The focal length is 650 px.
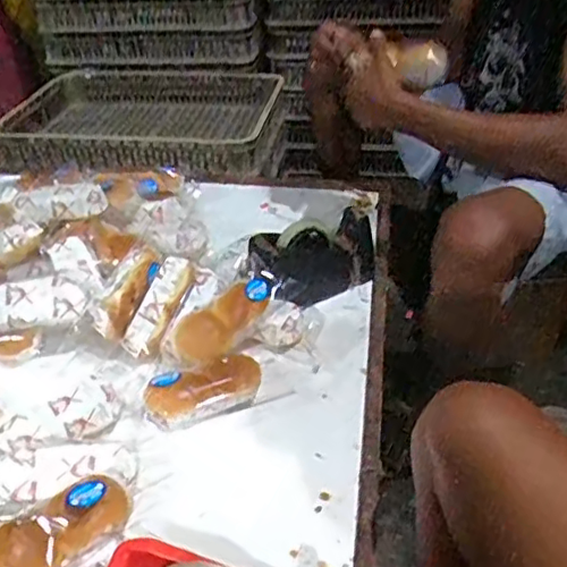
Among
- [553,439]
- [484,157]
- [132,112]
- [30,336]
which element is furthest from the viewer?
[132,112]

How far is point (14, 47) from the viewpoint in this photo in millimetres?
2185

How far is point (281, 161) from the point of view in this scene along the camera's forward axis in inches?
73.97

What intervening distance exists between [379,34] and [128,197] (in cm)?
50.5

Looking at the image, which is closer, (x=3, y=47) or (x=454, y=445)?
(x=454, y=445)

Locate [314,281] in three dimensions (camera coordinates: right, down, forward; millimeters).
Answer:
(48, -3, 1006)

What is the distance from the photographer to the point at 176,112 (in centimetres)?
177.0

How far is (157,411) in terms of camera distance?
776 mm

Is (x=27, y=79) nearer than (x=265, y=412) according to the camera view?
No

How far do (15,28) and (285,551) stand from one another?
2.072m

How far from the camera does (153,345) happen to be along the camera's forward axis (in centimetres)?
87.1

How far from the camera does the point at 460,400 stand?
1.825ft

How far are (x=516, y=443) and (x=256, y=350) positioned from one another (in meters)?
0.413

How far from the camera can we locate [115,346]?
0.890 metres

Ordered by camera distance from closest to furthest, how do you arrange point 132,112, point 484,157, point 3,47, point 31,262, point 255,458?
point 255,458
point 31,262
point 484,157
point 132,112
point 3,47

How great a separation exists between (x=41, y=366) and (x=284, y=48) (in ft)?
4.426

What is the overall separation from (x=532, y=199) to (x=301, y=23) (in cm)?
117.4

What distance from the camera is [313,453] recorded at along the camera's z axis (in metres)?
0.767

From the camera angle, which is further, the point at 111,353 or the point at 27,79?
the point at 27,79

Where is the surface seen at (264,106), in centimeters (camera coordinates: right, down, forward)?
(-5.0, -46.8, 171.3)

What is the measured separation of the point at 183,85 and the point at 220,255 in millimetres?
834

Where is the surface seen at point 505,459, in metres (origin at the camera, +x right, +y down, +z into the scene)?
(0.187, 0.149, 0.547)

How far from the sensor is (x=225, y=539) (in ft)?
2.189
